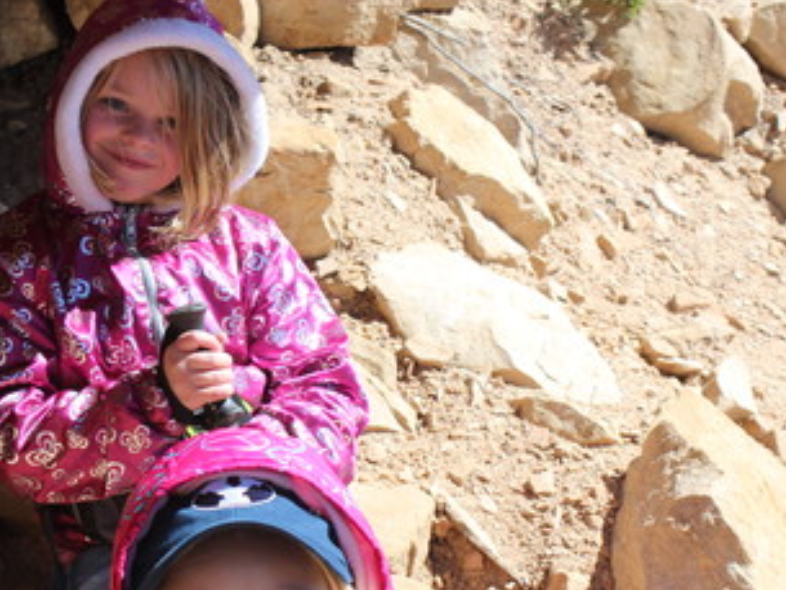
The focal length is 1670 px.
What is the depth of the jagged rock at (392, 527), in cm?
405.1
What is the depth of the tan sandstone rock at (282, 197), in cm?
455.5
